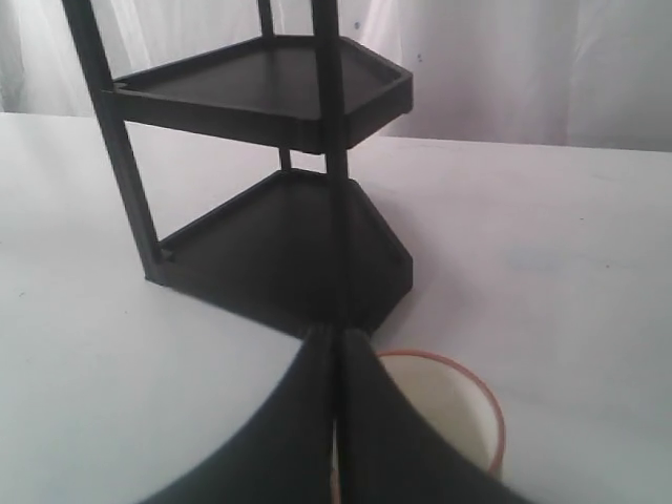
The camera is separated from pixel <586, 467> by 11 inches.
The camera is separated from pixel <161, 89> by 17 inches.
The camera is separated from pixel <337, 91> by 11 inches.
